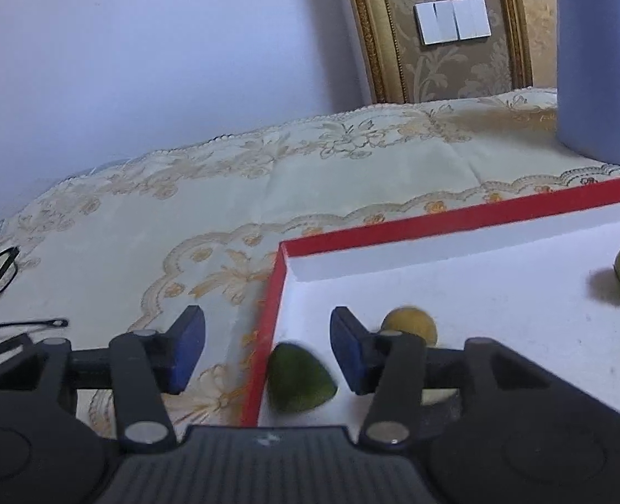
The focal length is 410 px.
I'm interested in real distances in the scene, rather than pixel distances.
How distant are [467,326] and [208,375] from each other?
15.1 centimetres

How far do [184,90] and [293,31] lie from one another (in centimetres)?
27.6

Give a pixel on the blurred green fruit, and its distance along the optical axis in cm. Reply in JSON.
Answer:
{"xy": [300, 377], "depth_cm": 18.5}

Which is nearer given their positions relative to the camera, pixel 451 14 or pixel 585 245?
pixel 585 245

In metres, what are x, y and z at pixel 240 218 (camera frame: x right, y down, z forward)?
(-0.066, -0.031, 0.387)

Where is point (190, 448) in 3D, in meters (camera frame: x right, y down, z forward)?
(-0.018, 0.032, 0.059)

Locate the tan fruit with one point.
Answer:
(409, 325)

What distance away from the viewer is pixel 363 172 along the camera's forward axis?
1.368 feet

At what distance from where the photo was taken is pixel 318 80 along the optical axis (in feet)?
2.840

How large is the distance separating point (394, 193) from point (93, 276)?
294mm

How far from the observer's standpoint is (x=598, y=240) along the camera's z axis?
24.1 cm

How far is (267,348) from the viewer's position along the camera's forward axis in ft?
0.682

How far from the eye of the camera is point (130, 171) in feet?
1.984

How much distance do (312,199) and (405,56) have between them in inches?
21.84

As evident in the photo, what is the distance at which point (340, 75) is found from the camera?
2.840 ft

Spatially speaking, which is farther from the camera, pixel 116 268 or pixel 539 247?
pixel 116 268

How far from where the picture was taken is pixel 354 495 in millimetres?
51

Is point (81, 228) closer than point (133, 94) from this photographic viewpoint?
Yes

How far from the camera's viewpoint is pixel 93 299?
322mm
